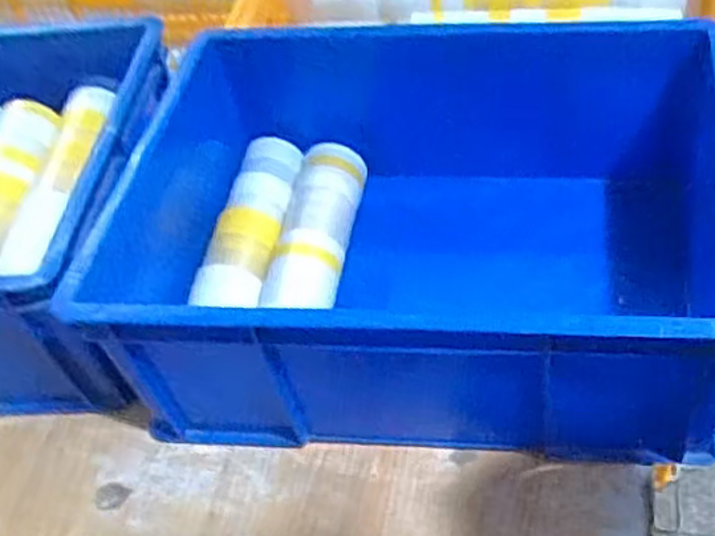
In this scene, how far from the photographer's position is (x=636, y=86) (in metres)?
0.683

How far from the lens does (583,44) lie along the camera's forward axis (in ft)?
2.217

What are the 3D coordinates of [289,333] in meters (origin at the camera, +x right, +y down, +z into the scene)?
(-0.043, 0.043, 0.523)

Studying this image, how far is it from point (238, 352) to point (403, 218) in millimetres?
271

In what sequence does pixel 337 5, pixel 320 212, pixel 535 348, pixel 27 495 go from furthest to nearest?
1. pixel 337 5
2. pixel 320 212
3. pixel 27 495
4. pixel 535 348

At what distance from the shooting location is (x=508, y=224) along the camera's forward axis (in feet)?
2.470

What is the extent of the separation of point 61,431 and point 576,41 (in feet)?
1.779

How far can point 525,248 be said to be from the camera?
731mm

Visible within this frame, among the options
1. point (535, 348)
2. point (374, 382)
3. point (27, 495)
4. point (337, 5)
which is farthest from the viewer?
point (337, 5)

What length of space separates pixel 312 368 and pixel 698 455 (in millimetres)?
294

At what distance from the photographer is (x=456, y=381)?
53.8 centimetres

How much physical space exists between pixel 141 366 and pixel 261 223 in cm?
19.8

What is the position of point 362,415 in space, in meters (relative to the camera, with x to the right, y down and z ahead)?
(0.004, 0.113, 0.603)

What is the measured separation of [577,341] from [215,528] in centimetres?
31.2

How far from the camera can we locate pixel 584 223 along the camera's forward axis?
729 millimetres

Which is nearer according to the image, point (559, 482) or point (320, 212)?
point (559, 482)

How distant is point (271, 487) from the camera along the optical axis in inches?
24.50

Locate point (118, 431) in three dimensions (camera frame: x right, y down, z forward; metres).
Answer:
(-0.196, 0.137, 0.676)

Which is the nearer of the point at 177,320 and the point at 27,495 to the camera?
the point at 177,320

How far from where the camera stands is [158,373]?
1.943 feet

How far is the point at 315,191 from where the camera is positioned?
74.9 cm

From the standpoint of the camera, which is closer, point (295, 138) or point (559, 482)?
point (559, 482)

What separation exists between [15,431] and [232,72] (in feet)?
1.187
